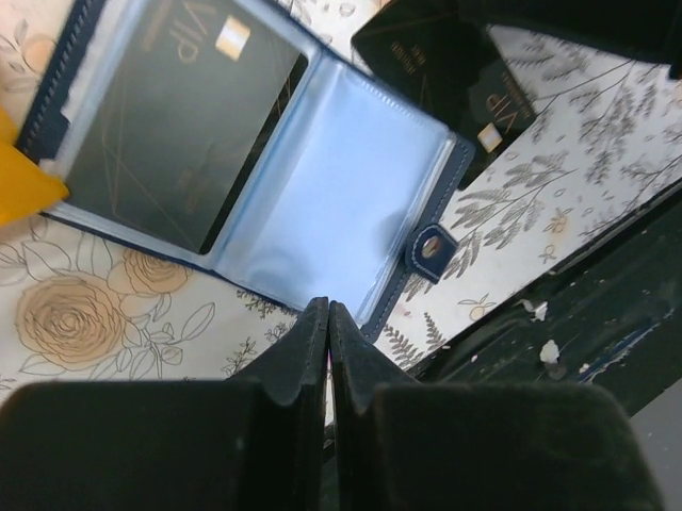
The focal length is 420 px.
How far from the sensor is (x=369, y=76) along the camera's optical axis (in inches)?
6.55

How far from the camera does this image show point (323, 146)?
0.539 ft

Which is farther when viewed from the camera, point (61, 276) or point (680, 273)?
point (680, 273)

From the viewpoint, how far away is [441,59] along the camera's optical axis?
0.592ft

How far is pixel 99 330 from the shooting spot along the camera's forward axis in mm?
171

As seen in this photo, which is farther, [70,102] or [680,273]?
[680,273]

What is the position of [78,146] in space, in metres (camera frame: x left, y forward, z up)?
(0.082, 0.133, 0.036)

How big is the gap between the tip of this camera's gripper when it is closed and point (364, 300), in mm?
40

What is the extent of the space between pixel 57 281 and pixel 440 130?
0.548ft

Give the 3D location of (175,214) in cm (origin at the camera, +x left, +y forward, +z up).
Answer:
(5.8, 15.3, 1.6)

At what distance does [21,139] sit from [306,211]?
98 mm

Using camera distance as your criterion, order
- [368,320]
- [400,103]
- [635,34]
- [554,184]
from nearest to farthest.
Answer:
[635,34], [400,103], [368,320], [554,184]

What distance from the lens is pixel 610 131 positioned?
214 millimetres

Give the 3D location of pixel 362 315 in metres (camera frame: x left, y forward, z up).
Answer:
(-0.013, 0.188, -0.026)

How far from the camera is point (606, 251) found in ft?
0.781

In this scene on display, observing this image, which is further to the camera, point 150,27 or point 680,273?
point 680,273

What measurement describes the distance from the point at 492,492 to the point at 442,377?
0.211m

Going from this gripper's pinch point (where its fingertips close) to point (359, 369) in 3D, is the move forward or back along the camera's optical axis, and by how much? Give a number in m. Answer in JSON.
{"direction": "back", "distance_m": 0.066}

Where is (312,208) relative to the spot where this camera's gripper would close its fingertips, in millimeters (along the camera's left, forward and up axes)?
(6, 20, 39)

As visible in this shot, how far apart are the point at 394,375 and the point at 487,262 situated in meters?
0.151

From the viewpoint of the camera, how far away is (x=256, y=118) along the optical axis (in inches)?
6.00

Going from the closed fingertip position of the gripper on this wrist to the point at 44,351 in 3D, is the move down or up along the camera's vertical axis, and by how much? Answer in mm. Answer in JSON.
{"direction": "down", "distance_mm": 19}

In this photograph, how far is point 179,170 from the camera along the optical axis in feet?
0.485

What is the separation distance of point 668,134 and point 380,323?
19.1cm

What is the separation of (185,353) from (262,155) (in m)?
0.093

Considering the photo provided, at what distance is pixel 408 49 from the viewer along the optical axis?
175 millimetres

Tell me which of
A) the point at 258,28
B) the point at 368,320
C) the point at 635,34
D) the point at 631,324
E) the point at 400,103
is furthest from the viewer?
the point at 631,324
